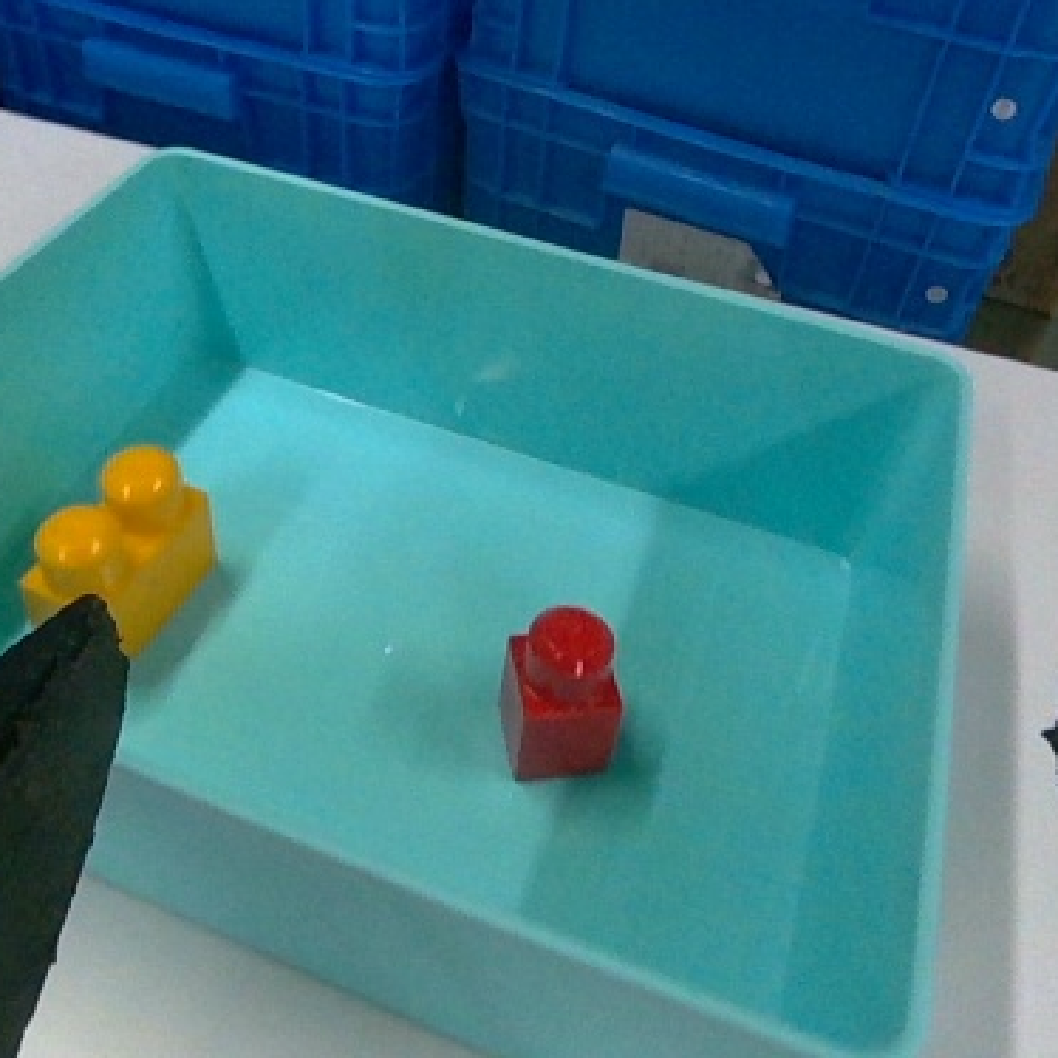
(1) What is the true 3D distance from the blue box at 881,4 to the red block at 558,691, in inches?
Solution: 14.5
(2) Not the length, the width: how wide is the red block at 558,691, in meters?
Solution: 0.035
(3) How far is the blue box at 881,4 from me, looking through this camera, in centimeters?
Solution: 52.2
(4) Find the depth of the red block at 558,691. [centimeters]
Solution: 33.3
